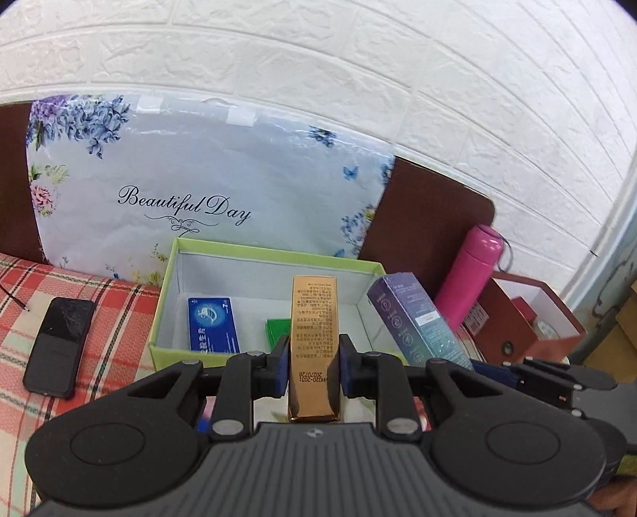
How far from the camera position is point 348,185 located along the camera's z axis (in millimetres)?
344

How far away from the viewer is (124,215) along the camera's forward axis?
0.316 m

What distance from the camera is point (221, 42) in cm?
23.9

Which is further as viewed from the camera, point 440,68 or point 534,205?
point 534,205

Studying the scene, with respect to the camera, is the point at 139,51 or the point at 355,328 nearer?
the point at 139,51

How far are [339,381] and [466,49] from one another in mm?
405

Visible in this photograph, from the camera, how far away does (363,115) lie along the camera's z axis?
31.6cm

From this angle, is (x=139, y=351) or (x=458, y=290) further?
(x=458, y=290)

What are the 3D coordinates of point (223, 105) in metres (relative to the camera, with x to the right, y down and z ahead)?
(-0.099, -0.178, 0.277)

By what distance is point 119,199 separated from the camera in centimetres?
30.1

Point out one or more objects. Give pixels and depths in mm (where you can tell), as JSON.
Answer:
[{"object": "white brick-pattern wall", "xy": [398, 80], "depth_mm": 291}, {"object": "gold carton", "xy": [315, 342], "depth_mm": 134}, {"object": "open lime-green box", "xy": [175, 310]}, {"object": "red plaid tablecloth", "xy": [112, 318], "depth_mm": 307}, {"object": "brown box", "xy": [514, 318], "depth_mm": 399}, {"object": "floral plastic bag", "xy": [207, 187], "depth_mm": 318}]

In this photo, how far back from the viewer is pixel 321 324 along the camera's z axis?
140 millimetres

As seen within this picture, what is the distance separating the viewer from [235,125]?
282 mm

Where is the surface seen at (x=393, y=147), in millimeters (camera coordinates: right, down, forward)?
(101, -154, 345)

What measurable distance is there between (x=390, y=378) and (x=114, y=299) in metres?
0.382

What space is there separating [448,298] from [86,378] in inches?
19.89

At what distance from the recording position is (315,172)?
1.075 feet

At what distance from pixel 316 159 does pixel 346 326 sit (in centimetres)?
23.5
